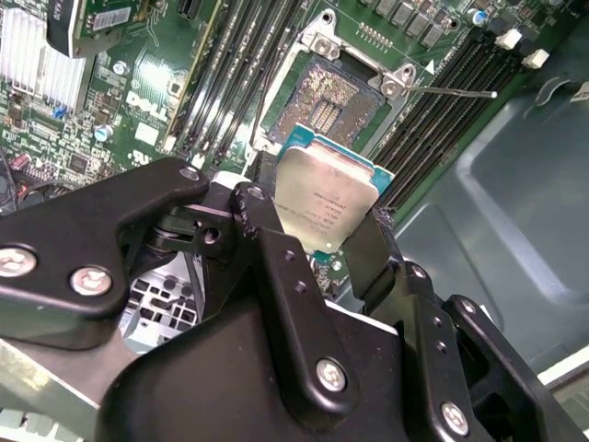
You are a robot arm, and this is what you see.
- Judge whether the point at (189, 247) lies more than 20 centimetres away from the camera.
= no
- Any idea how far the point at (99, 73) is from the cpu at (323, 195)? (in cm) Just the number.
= 16.6
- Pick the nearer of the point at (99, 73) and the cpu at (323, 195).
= cpu at (323, 195)
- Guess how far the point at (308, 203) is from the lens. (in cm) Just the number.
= 14.8
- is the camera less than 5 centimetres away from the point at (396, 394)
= no
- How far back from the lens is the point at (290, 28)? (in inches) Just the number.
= 7.9
